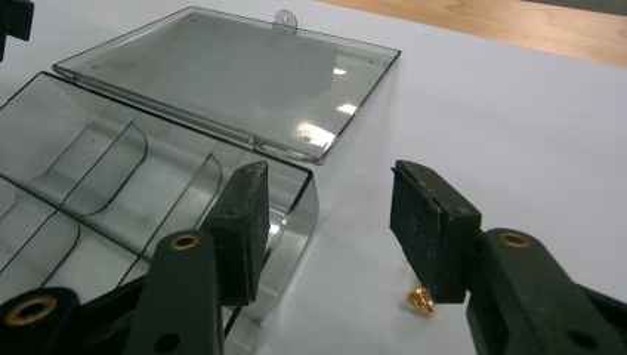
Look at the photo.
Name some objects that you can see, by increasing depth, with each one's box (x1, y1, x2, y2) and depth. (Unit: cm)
- small gold metal piece: [4, 294, 58, 327], 6.1 cm
- small gold metal piece: [170, 235, 200, 251], 7.5 cm
- small gold metal piece: [500, 232, 531, 248], 7.6 cm
- small gold metal piece: [408, 287, 435, 315], 13.8 cm
- clear plastic compartment box: [0, 7, 399, 354], 19.6 cm

